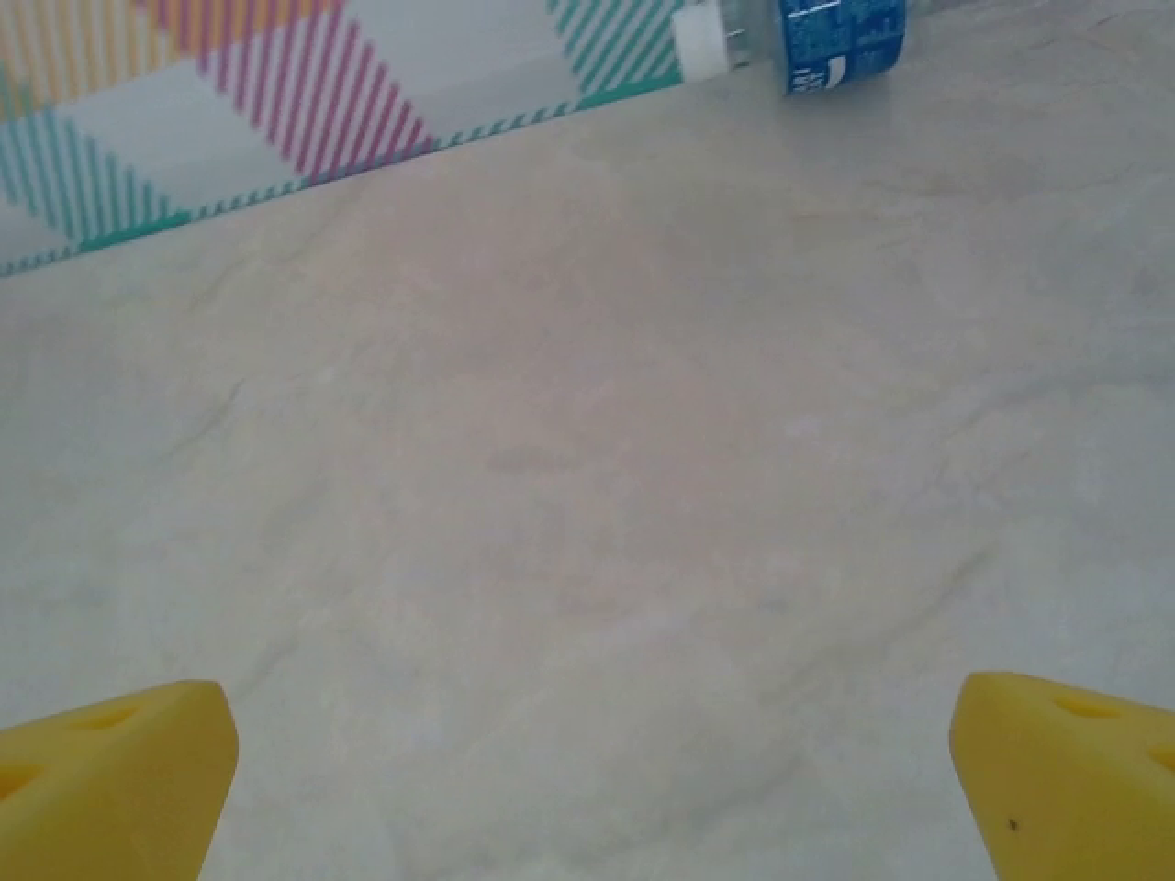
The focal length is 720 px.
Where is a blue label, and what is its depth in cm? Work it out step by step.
Pixel: (838, 41)
Edge pixels: (784, 46), (900, 46)
Span in pixels = 900 − 784 = 116 px
Actual span ≈ 4.7 cm
Depth = focal length × actual span ÷ span in pixels = 720 × 4.7 ÷ 116 = 29.2 cm
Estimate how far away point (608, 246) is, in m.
0.336
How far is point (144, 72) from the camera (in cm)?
35.5
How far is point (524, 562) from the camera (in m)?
0.298
